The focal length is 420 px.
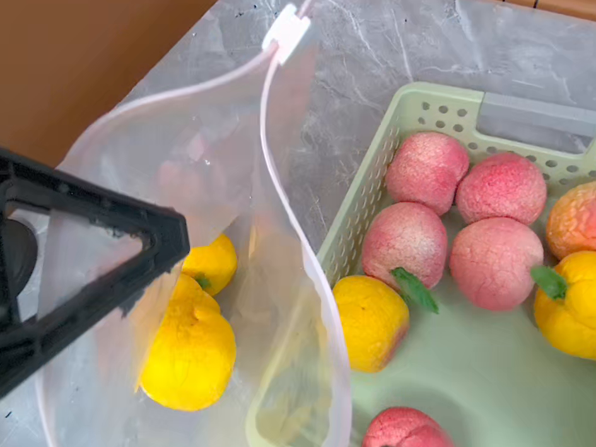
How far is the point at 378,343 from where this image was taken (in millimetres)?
298

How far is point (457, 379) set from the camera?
32.4cm

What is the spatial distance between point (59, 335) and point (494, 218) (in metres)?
0.305

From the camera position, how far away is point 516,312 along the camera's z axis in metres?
0.341

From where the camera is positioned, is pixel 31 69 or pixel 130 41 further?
pixel 130 41

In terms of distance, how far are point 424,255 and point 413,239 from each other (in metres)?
0.013

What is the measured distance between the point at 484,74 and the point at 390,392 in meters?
0.326

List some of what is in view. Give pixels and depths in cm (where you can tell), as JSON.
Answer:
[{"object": "white slider", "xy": [288, 31]}, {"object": "pink peach", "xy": [419, 433], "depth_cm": 26.5}]

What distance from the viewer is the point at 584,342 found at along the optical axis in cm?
29.2

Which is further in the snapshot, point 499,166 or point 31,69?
point 31,69

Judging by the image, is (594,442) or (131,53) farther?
(131,53)

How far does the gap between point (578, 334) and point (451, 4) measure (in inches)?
15.42

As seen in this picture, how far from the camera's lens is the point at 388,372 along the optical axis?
333mm

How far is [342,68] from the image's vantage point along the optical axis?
509 millimetres

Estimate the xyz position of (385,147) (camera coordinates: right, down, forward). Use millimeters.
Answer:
(70, -59, 362)

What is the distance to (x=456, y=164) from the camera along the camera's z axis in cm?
35.7

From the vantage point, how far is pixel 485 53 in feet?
1.592

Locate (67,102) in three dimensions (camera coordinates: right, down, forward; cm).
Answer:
(-29.7, -14.5, 52.1)
